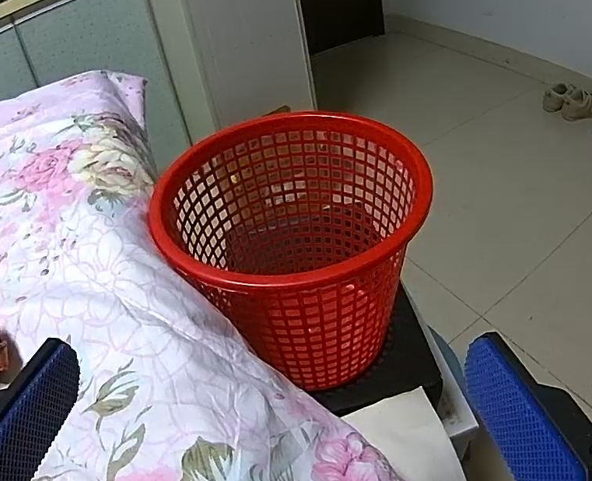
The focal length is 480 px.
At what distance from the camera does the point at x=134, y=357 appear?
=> 8.8 in
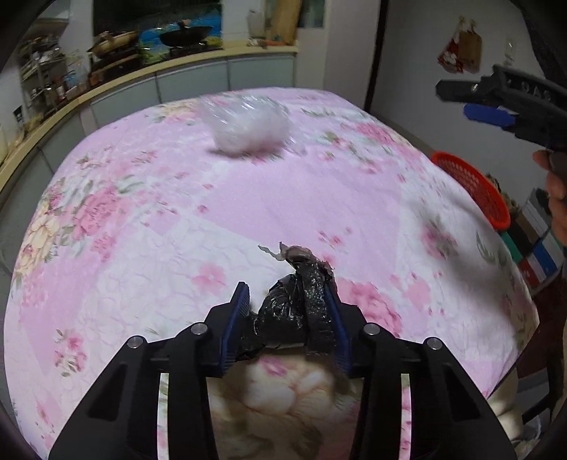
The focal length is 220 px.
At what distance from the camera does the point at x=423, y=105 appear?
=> 59.7 in
